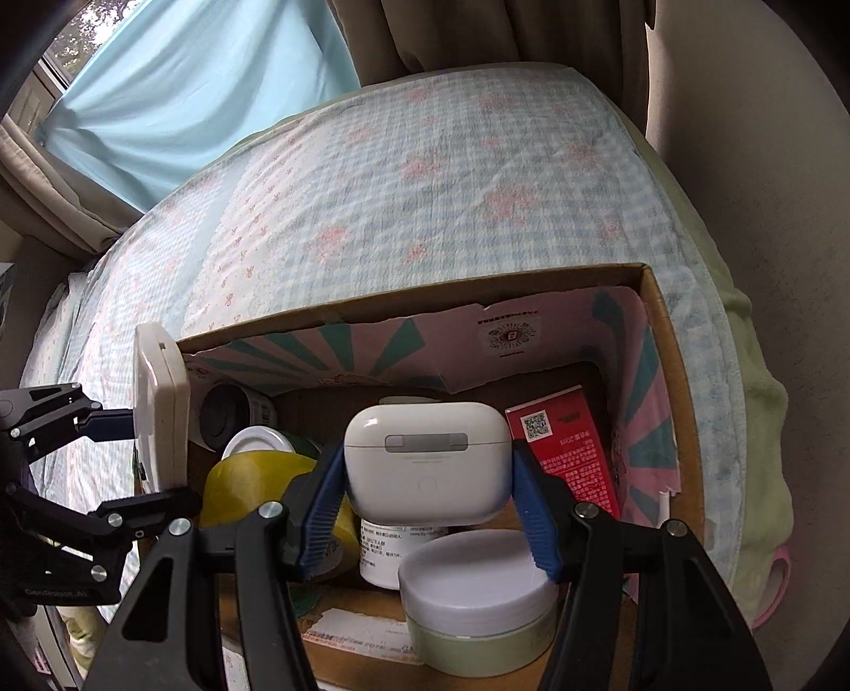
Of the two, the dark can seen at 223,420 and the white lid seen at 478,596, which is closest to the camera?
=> the white lid
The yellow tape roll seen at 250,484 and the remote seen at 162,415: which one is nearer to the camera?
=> the remote
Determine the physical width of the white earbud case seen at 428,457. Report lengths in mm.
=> approx. 55 mm
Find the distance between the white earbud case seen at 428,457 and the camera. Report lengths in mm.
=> approx. 100 mm
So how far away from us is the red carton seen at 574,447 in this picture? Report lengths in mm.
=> approx. 140 mm
